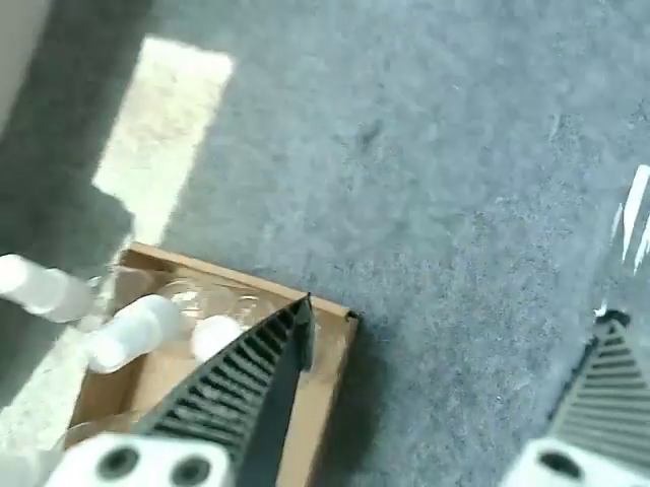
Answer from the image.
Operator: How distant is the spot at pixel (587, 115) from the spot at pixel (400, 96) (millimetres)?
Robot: around 112 millimetres
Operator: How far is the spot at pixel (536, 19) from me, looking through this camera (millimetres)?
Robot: around 287 millimetres
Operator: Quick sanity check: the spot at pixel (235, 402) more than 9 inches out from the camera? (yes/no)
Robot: no
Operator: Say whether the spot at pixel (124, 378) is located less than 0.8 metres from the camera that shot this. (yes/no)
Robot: yes
